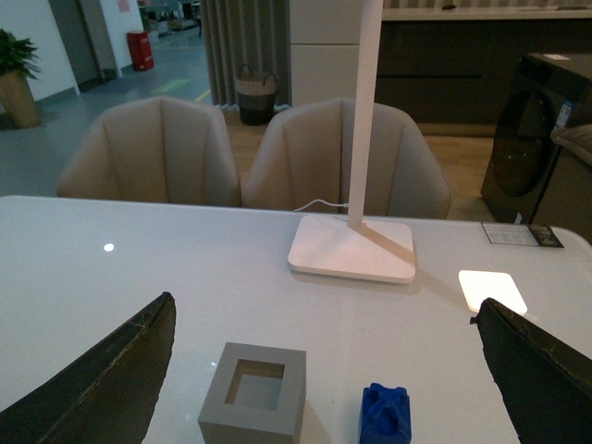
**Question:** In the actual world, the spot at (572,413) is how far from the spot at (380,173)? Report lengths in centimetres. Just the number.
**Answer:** 88.4

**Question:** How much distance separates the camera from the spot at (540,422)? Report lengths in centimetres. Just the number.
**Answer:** 7.7

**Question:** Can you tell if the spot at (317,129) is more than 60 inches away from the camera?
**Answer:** no

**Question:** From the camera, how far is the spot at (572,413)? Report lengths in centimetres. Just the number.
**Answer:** 7.0

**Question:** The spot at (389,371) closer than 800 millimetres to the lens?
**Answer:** yes

